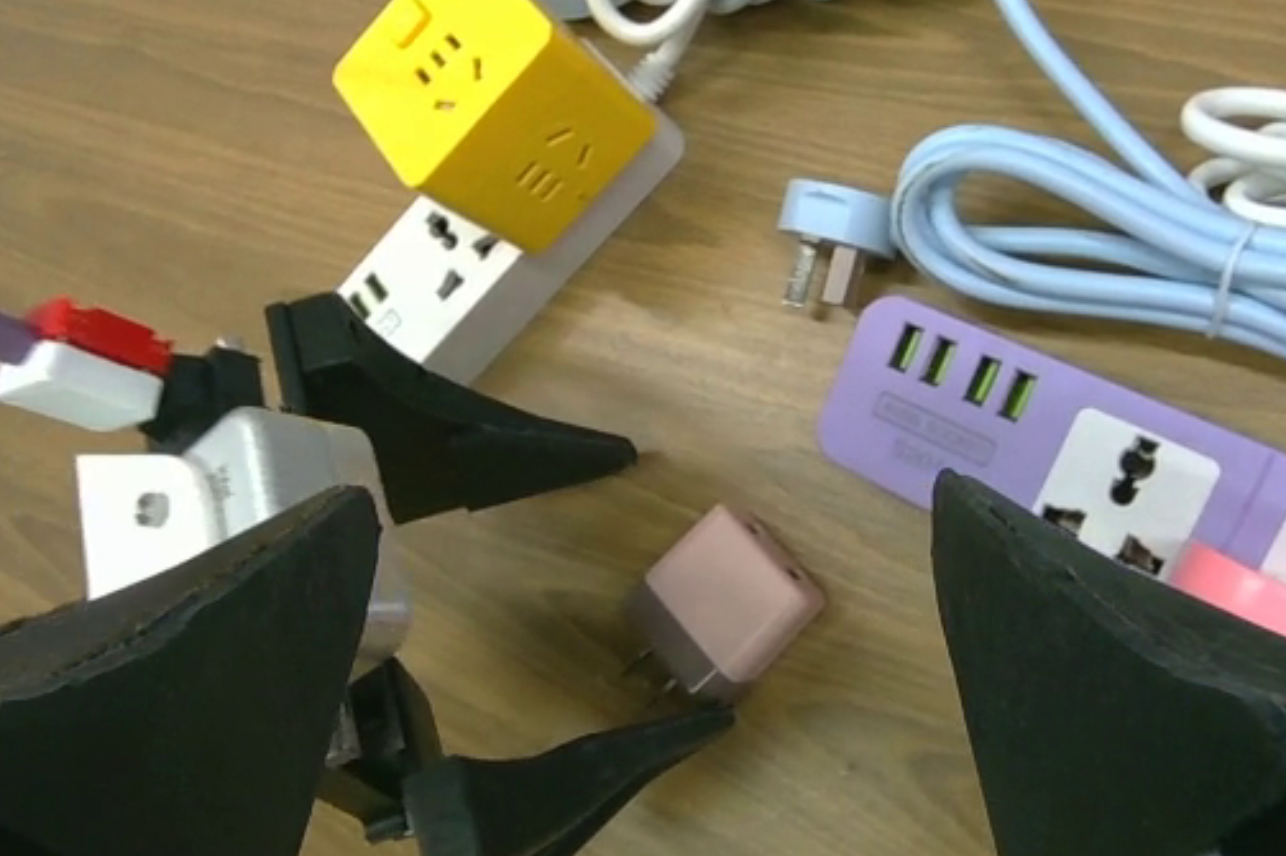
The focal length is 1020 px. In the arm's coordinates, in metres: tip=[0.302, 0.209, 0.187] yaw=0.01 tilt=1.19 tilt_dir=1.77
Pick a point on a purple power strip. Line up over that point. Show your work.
Purple power strip: pixel (931, 392)
Where the gripper would land: (913, 576)
Error right in the image ≈ 0.017 m
Error up in the image ≈ 0.044 m
Image right, in the arm's axes = (cos(yaw), sin(yaw)) = (cos(0.01), sin(0.01)) = (1.000, 0.010)
Image up, in the arm's axes = (-sin(yaw), cos(yaw)) = (-0.010, 1.000)
Move = error right × image right + error up × image up = 0.017 × (1.000, 0.010) + 0.044 × (-0.010, 1.000) = (0.017, 0.044) m
Target = tip + move = (0.302, 0.209) + (0.017, 0.044) = (0.319, 0.253) m
Distance to move = √(0.017² + 0.044²) = 0.047 m
Lined up before moving (within 0.02 m)? 0.047 ≥ 0.02, so no
